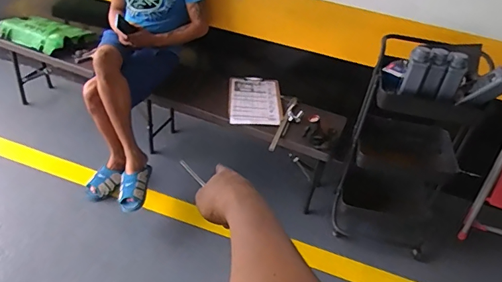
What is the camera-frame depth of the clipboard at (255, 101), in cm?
185.1
